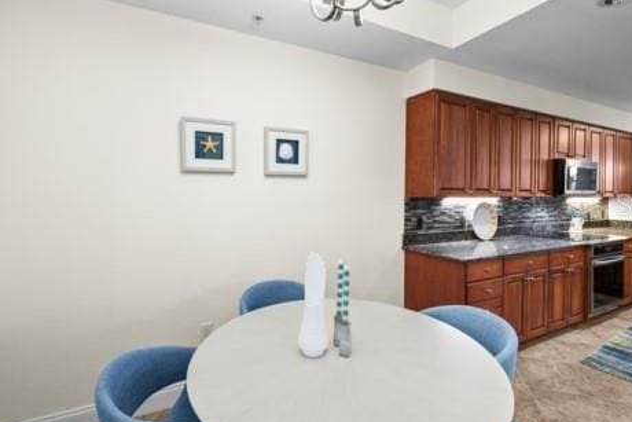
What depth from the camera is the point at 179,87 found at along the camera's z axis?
2128 mm

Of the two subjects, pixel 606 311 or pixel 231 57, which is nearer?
pixel 231 57

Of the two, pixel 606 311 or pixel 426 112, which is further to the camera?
pixel 606 311

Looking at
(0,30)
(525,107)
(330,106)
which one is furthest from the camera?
(525,107)

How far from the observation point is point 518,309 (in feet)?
9.73

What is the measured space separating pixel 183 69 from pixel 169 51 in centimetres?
13

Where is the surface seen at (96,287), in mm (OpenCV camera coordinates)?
(-1327, 460, 1958)

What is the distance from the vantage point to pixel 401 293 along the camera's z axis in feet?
10.4

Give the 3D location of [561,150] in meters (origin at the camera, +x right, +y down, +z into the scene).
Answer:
(2.76, -0.69, 3.79)

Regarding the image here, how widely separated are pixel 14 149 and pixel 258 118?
1436mm

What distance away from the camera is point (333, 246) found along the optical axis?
278 centimetres

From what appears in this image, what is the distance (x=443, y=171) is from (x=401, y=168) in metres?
0.38

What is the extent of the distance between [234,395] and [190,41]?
6.99ft

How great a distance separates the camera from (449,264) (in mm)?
2753

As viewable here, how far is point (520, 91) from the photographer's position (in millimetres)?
3439

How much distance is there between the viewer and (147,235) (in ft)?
6.81

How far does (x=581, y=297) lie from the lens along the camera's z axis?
349cm

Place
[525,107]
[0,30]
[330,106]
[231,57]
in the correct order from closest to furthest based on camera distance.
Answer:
[0,30] < [231,57] < [330,106] < [525,107]

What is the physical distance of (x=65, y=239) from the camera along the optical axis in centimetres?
187

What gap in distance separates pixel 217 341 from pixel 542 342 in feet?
10.5

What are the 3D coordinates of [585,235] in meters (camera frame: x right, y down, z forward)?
(3.21, 0.29, 4.04)

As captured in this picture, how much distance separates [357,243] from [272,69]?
159cm

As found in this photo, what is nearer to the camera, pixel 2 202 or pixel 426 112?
pixel 2 202
